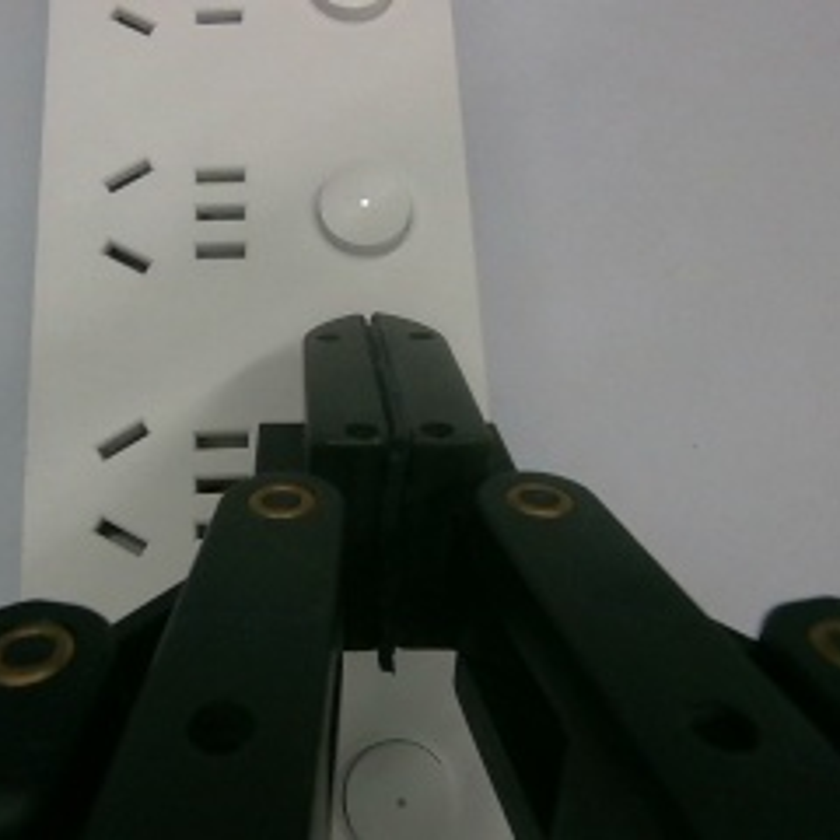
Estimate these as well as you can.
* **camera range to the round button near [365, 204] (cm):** 11.9
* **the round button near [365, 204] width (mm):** 15
